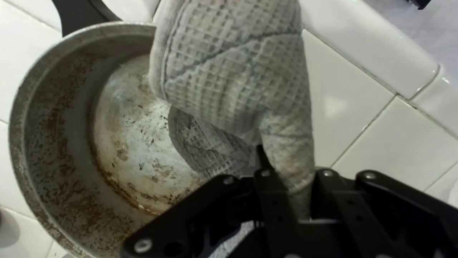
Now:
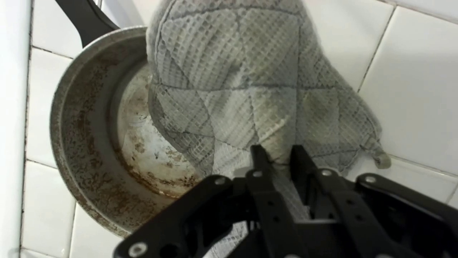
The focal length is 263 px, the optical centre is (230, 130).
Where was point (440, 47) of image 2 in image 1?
[327, 74]
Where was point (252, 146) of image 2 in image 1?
moved
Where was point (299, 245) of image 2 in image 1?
on the gripper
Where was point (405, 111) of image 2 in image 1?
hidden
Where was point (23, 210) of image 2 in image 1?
out of view
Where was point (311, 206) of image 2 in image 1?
on the gripper
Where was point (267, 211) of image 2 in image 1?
on the gripper
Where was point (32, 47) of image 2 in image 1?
out of view
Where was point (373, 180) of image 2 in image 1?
on the gripper
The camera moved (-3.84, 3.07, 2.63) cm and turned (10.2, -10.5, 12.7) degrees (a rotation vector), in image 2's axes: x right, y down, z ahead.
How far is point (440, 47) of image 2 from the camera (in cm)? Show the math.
In image 1: (327, 74)
Lens distortion: small
Corrected for the turn = (327, 74) rotated by (-10.2, 10.5, -12.7) degrees = (371, 92)
Disparity in x = 371 - 440 = -69 px
Pixels from centre = 371 - 230 = 141 px
Depth = (focal length * move right - pixels from centre * move ahead) / disparity = (263 * (-3.84) - 141 * 2.63) / (-69) = (-1009.92 - 370.83) / (-69) = -1380.75 / (-69) = 20.0 cm
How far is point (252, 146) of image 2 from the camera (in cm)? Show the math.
In image 1: it moved, so can't triangulate
Depth by eye ~ 16.2 cm
